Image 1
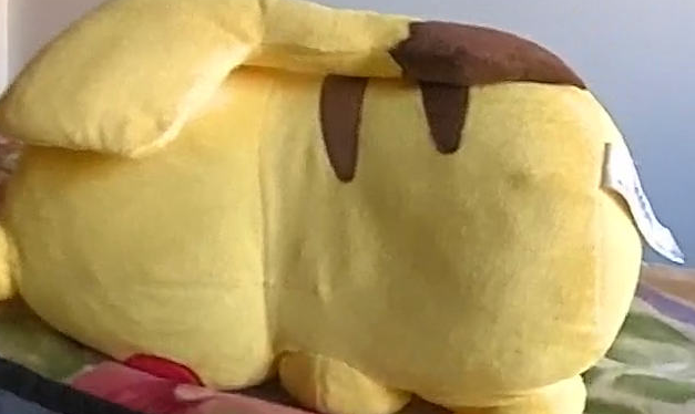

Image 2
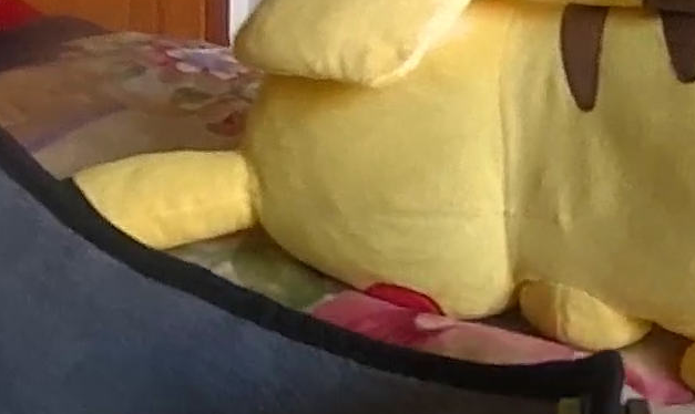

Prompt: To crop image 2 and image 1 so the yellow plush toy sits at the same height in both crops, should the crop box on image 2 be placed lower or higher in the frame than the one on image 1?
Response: higher

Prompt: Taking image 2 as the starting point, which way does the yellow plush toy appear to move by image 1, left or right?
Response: left

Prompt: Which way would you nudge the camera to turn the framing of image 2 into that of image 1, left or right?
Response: right

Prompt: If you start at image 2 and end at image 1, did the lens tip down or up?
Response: up

